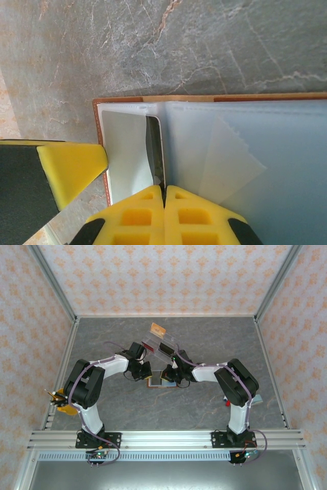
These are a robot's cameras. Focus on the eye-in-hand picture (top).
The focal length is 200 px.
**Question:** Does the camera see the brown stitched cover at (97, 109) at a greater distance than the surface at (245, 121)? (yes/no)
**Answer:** yes

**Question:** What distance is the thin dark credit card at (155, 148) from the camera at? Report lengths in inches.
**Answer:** 3.7 in

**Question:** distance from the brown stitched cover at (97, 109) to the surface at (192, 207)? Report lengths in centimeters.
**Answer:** 9.5 cm

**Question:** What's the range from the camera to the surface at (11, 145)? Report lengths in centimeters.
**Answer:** 9.5 cm

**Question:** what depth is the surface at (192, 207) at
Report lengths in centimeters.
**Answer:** 7.1 cm

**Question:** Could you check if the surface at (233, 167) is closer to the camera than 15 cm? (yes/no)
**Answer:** yes

